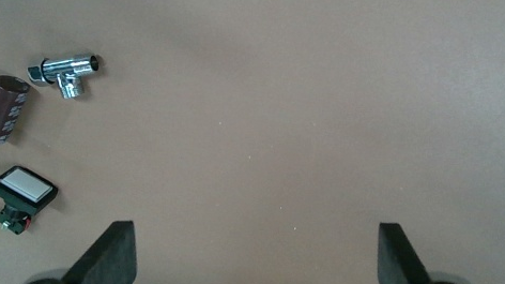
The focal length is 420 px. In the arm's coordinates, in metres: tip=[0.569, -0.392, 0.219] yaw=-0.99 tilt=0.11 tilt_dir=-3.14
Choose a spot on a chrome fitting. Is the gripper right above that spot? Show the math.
Chrome fitting: pixel (66, 71)
Spot straight below the gripper: (285, 114)
Error right in the image: about -0.196 m
Error up in the image: about 0.045 m
Image right, in the arm's axes = (cos(yaw), sin(yaw)) = (cos(-0.99), sin(-0.99)) = (0.549, -0.836)
Image up, in the arm's axes = (-sin(yaw), cos(yaw)) = (0.836, 0.549)
Move = error right * image right + error up * image up = -0.196 * (0.549, -0.836) + 0.045 * (0.836, 0.549) = (-0.070, 0.189) m
Target = tip + move = (0.569, -0.392) + (-0.070, 0.189) = (0.499, -0.203) m
Length of the move = sqrt((-0.070)^2 + 0.189^2) = 0.202 m
Lined up (within 0.02 m)? 0.202 >= 0.02, so no
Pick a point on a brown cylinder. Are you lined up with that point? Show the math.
Brown cylinder: pixel (6, 94)
Spot straight below the gripper: (285, 114)
Error right in the image: about -0.252 m
Error up in the image: about 0.024 m
Image right, in the arm's axes = (cos(yaw), sin(yaw)) = (cos(-0.99), sin(-0.99)) = (0.549, -0.836)
Image up, in the arm's axes = (-sin(yaw), cos(yaw)) = (0.836, 0.549)
Move = error right * image right + error up * image up = -0.252 * (0.549, -0.836) + 0.024 * (0.836, 0.549) = (-0.118, 0.224) m
Target = tip + move = (0.569, -0.392) + (-0.118, 0.224) = (0.451, -0.168) m
Length of the move = sqrt((-0.118)^2 + 0.224^2) = 0.253 m
Lined up (within 0.02 m)? 0.253 >= 0.02, so no
